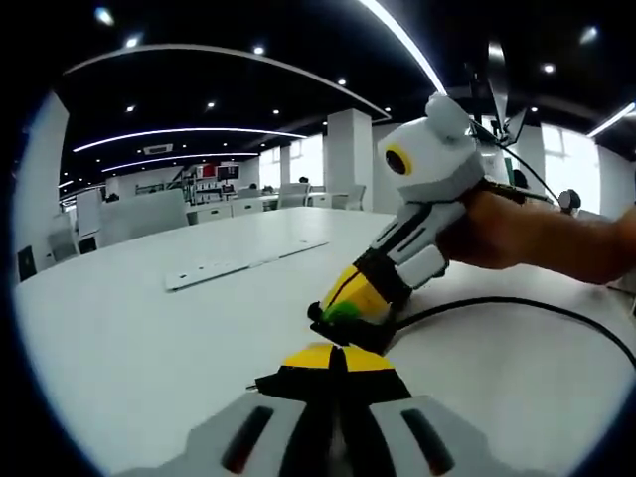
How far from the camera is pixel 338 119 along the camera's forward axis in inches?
160.14

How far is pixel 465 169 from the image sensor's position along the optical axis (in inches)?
4.70

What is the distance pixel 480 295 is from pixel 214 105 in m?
4.575

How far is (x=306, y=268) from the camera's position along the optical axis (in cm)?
28.6

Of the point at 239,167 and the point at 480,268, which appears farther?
the point at 239,167

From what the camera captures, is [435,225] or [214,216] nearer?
[435,225]

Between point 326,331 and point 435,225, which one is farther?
point 326,331

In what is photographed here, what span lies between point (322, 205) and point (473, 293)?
3.006 m

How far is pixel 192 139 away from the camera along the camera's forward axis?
436.3 cm

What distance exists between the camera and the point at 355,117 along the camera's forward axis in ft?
12.752

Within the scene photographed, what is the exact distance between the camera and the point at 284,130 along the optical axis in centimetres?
500.8

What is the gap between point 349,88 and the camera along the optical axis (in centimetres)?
301.2

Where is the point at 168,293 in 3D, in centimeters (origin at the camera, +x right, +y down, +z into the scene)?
(-20.4, 6.2, 20.0)

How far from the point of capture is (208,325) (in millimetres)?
156

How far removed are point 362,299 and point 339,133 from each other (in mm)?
4684

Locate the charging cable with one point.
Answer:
(497, 300)

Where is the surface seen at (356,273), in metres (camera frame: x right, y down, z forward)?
(0.020, 0.023, 0.167)

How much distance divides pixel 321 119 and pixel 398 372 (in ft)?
17.299

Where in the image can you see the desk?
(140, 328)
